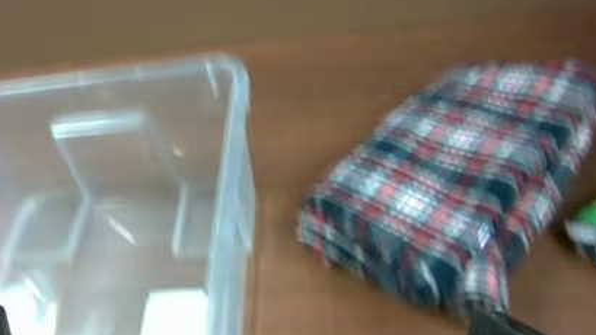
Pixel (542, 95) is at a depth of 37.8 cm.
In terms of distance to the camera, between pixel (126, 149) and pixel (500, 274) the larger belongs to pixel (126, 149).
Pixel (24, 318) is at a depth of 37.5 cm.
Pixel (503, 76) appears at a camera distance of 40.3 cm.
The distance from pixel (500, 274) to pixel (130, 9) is 48.8 cm.
